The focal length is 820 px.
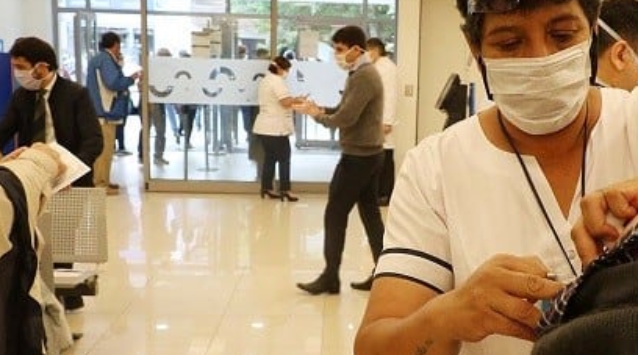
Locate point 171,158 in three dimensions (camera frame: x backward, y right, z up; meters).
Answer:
(-10.78, -1.88, 0.23)

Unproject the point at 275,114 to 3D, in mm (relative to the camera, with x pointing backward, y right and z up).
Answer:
(-9008, -456, 675)

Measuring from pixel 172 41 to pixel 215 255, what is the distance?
3979mm

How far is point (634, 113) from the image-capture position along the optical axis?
1.21m

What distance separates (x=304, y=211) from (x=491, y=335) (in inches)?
306

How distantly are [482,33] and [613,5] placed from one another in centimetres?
233

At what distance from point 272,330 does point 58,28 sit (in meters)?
12.5

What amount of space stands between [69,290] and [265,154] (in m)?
5.17

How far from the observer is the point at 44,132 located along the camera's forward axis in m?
5.04

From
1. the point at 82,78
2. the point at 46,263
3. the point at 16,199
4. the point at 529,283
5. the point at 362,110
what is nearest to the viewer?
the point at 529,283

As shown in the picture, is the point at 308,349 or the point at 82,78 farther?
the point at 82,78

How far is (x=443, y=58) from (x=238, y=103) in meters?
2.51

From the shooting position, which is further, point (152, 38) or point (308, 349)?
point (152, 38)

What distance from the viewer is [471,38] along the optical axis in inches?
52.1

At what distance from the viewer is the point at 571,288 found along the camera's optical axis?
730 millimetres

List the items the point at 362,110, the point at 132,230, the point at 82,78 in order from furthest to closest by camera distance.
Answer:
1. the point at 82,78
2. the point at 132,230
3. the point at 362,110

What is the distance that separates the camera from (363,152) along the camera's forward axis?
216 inches

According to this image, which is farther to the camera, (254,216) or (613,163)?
(254,216)

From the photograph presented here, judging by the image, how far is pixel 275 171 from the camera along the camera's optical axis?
9.82 m

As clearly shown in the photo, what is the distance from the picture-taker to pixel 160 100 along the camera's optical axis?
992 centimetres

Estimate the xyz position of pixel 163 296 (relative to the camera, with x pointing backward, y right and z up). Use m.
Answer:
(-5.57, -1.03, -0.80)

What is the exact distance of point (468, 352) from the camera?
3.74 feet

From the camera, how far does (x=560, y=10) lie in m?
1.21
